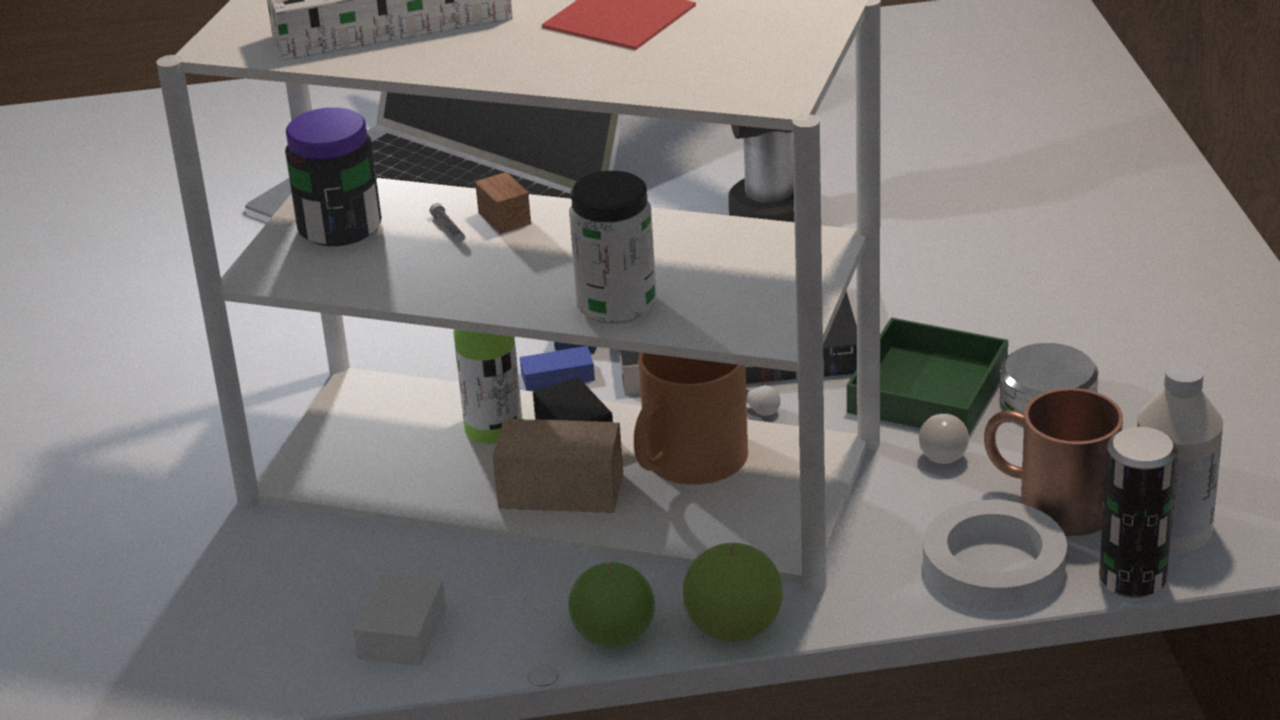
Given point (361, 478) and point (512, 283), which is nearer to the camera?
point (512, 283)

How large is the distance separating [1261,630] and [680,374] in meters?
0.779

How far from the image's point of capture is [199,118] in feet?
8.747

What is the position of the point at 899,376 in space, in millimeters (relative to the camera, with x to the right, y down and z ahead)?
(235, 15, 2161)

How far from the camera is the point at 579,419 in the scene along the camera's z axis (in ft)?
6.771

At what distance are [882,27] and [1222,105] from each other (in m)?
0.493

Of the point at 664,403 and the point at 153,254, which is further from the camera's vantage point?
the point at 153,254

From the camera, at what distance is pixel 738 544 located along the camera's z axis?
1864 mm

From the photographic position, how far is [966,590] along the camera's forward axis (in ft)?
6.178

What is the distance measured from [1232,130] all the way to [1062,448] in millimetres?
607

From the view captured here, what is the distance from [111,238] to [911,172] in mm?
827

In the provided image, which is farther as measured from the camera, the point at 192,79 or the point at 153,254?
the point at 192,79

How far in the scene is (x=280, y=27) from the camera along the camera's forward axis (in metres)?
1.801

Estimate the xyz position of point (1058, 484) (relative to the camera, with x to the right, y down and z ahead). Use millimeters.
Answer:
(339, 101, 1934)

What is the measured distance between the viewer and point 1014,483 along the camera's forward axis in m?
2.023

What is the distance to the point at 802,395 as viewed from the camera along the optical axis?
71.36 inches

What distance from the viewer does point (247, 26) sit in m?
1.871
